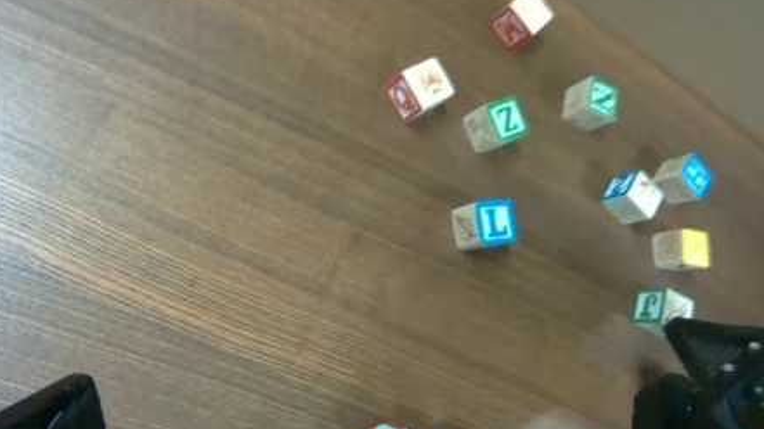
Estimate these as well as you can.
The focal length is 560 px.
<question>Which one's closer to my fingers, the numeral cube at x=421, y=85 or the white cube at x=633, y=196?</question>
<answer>the numeral cube</answer>
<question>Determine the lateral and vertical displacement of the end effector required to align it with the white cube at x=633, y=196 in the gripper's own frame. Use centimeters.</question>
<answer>right: 20.0 centimeters; down: 11.7 centimeters</answer>
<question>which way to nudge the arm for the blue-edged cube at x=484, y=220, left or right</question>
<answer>right</answer>
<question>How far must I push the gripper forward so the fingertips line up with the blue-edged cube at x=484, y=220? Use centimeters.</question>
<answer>26.8 centimeters</answer>
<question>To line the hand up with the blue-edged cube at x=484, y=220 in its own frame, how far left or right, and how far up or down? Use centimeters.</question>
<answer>right: 7.0 centimeters; down: 10.5 centimeters</answer>
